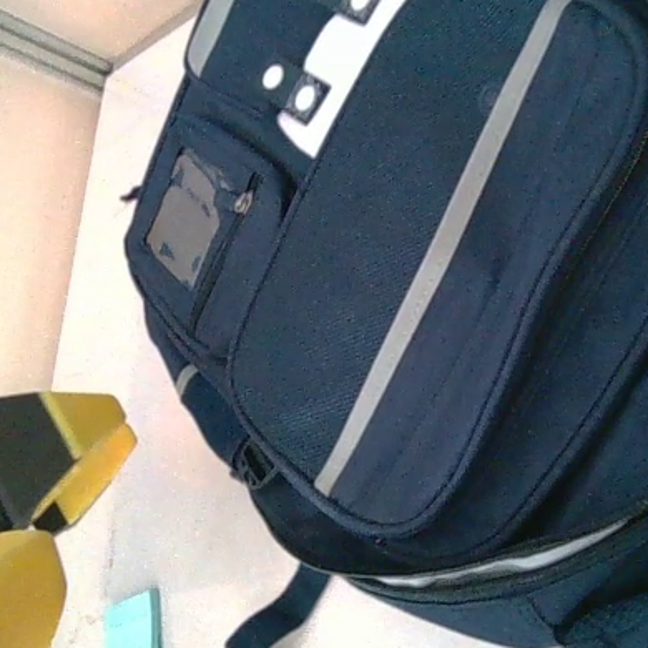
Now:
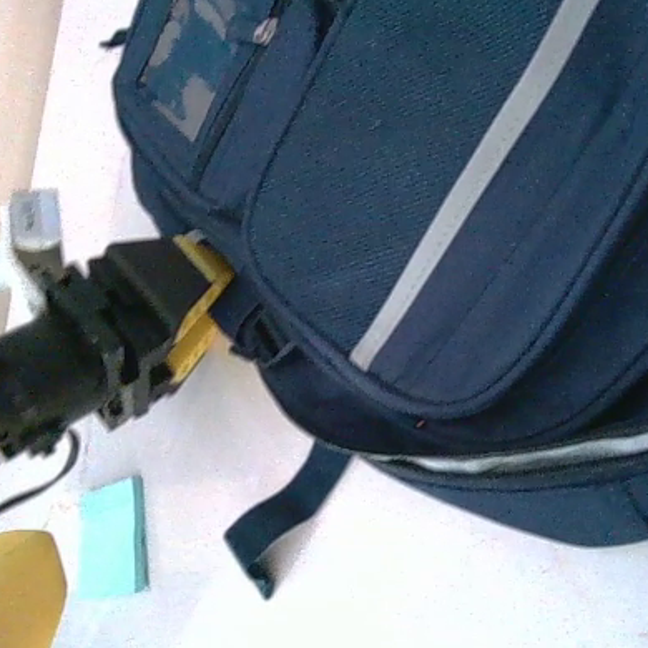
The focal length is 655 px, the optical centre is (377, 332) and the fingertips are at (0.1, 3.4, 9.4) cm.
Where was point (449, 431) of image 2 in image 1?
[401, 546]
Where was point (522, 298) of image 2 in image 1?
[443, 434]
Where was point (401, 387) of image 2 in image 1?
[356, 511]
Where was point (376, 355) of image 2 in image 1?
[334, 483]
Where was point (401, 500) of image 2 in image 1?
[376, 608]
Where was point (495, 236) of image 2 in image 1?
[420, 382]
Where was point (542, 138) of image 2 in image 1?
[448, 302]
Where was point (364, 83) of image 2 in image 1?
[318, 250]
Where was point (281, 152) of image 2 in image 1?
[257, 304]
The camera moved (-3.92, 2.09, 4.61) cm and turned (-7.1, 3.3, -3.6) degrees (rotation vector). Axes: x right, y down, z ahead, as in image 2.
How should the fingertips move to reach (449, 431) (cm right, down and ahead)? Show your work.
Same point in image 1: (401, 546)
Lens distortion: small
Without the rotation = (401, 546) rotated by (7.1, -3.3, 3.6) degrees = (353, 459)
Disparity in x = 353 − 449 = -96 px
Pixels from centre = 353 − 377 = -24 px
Depth = (focal length × move right − pixels from centre × move ahead) ÷ disparity = (655 × (-3.92) − (-24) × 4.61) ÷ (-96) = (-2567.6 − (-110.64)) ÷ (-96) = -2456.96 ÷ (-96) = 25.6 cm
Right of the camera = (x − centre x) × depth ÷ focal length = (449 − 377) × 25.6 ÷ 655 = 2.8 cm
Down from the camera = (y − centre y) × depth ÷ focal length = (431 − 332) × 25.6 ÷ 655 = 3.9 cm
Offset = (right, down, depth) − fingertips = (2.8, 3.9, 25.6) − (0.1, 3.4, 9.4) = (2.7, 0.5, 16.2) cm
Between the fingers? no
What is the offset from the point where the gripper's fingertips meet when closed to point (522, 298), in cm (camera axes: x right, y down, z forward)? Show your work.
Same point in image 1: (443, 434)
Lens distortion: small
Without the rotation = (443, 434) rotated by (7.1, -3.3, 3.6) degrees = (401, 355)
Disparity in x = 401 − 522 = -121 px
Pixels from centre = 401 − 377 = 24 px
Depth = (focal length × move right − pixels from centre × move ahead) ÷ disparity = (655 × (-3.92) − 24 × 4.61) ÷ (-121) = (-2567.6 − 110.64) ÷ (-121) = -2678.24 ÷ (-121) = 22.1 cm
Right of the camera = (x − centre x) × depth ÷ focal length = (522 − 377) × 22.1 ÷ 655 = 4.9 cm
Down from the camera = (y − centre y) × depth ÷ focal length = (298 − 332) × 22.1 ÷ 655 = -1.1 cm
Offset = (right, down, depth) − fingertips = (4.9, -1.1, 22.1) − (0.1, 3.4, 9.4) = (4.8, -4.5, 12.7) cm
Between the fingers? no
